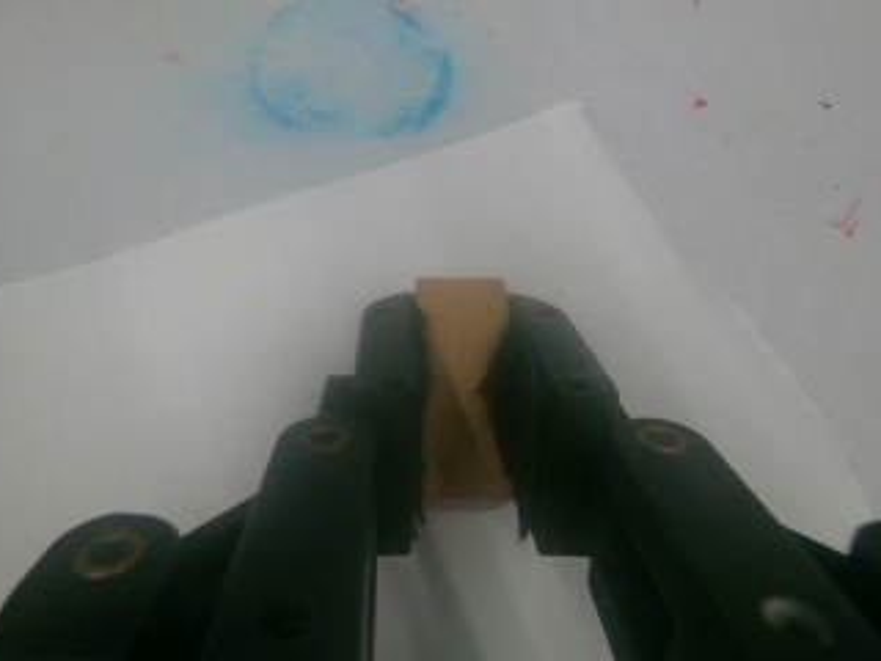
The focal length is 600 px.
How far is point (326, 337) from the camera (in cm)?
11.8
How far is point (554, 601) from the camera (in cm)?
10.3
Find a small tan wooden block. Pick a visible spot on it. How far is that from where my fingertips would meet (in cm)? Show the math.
Where the fingertips would meet: at (456, 365), depth ~ 11.2 cm
Small tan wooden block: at (461, 304), depth ~ 9.5 cm
Ahead = object depth - fingertip depth = 9.5 - 11.2 = -1.7 cm
Right of the fingertips ~ -0.1 cm
Down from the fingertips ~ -1.1 cm
Straight-line distance = sqrt(ahead**2 + right**2 + down**2) = sqrt((-1.7)**2 + (-0.1)**2 + (-1.1)**2) = 2.0 cm
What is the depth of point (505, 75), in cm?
14.5
